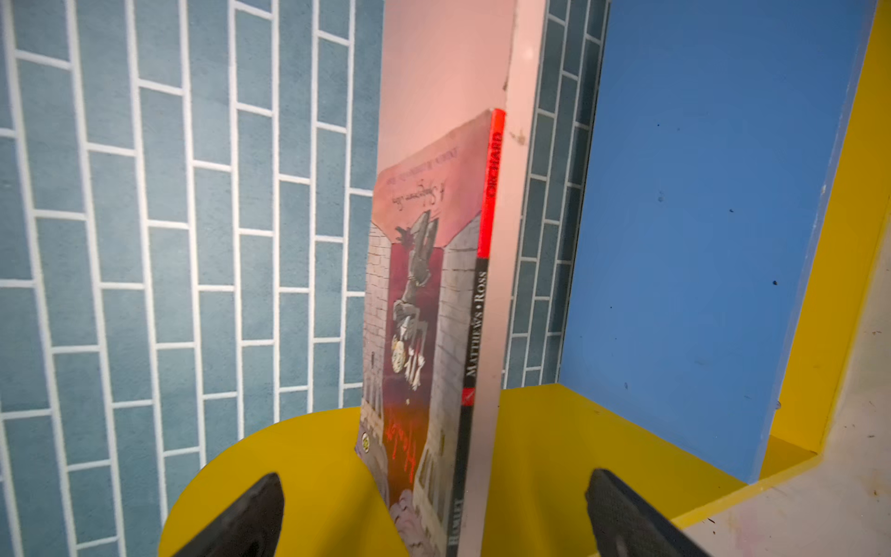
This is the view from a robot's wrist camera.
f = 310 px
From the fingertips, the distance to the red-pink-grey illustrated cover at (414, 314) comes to 72 millimetres.
